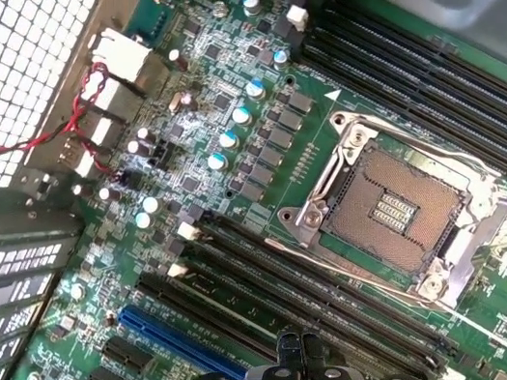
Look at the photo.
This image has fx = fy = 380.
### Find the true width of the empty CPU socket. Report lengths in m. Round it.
approx. 0.06 m

